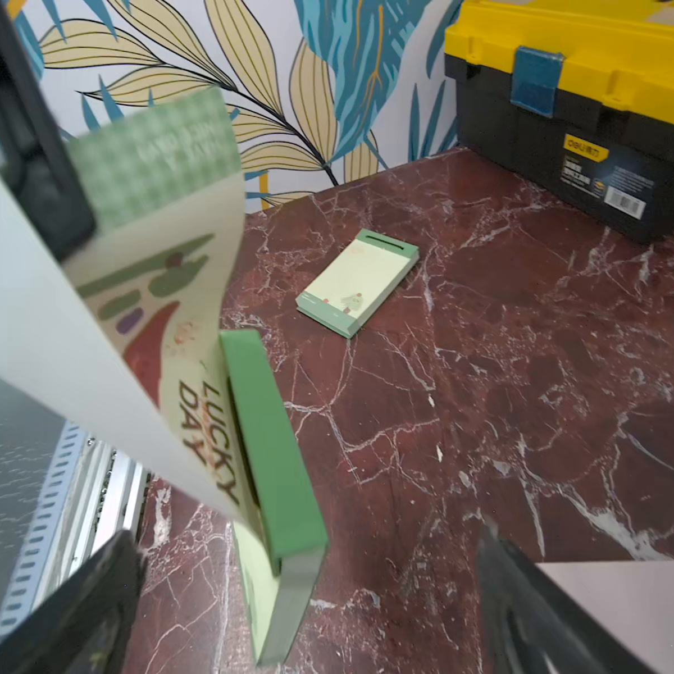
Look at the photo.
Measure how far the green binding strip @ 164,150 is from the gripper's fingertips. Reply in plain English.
From the fingertips, the distance to the green binding strip @ 164,150 comes to 3.5 inches.
